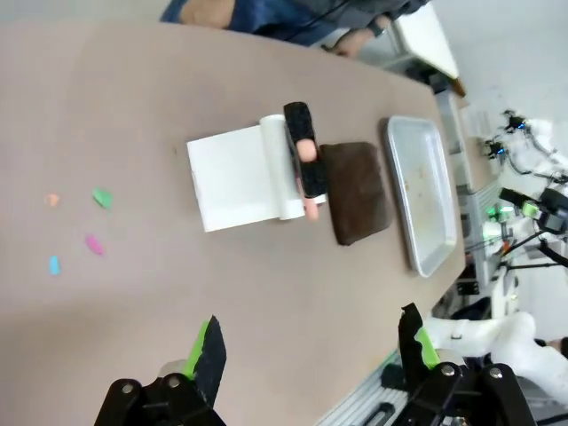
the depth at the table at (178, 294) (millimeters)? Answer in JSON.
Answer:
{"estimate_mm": 322}
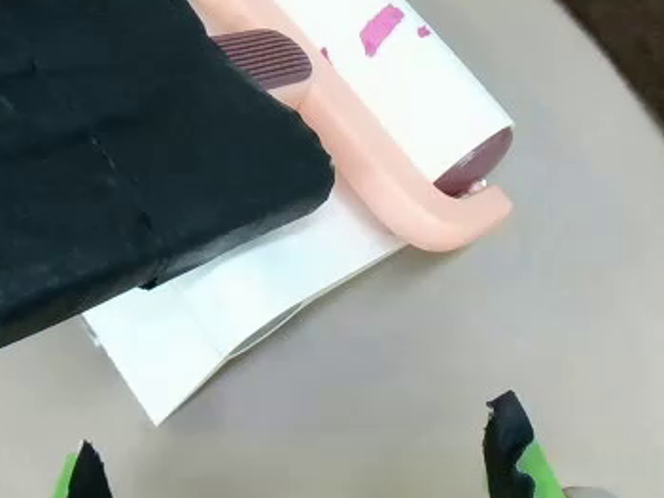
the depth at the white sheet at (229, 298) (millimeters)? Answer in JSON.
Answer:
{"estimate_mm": 160}
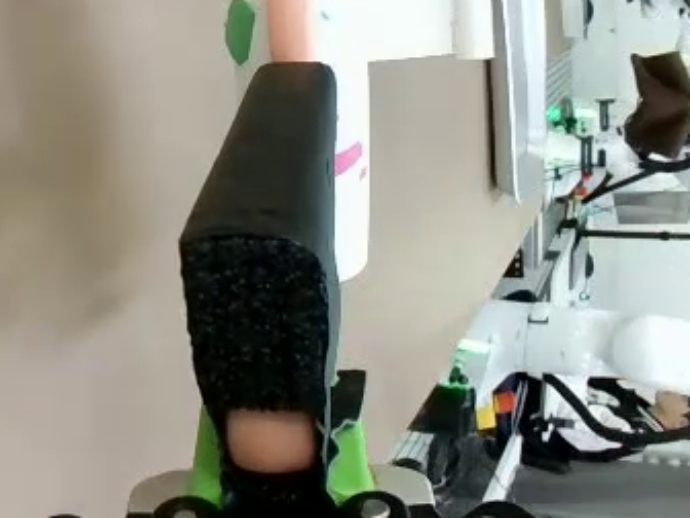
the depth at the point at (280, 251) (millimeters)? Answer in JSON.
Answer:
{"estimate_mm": 95}
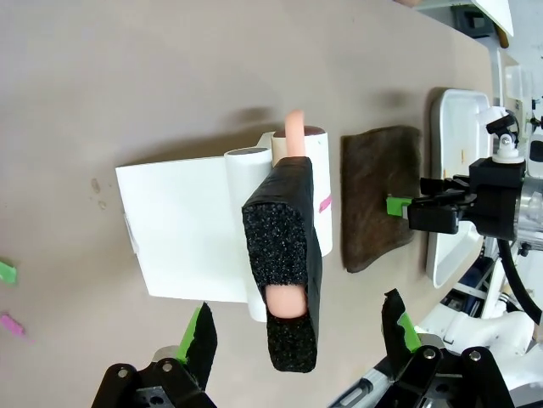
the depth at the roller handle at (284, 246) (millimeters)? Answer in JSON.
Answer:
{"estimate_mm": 104}
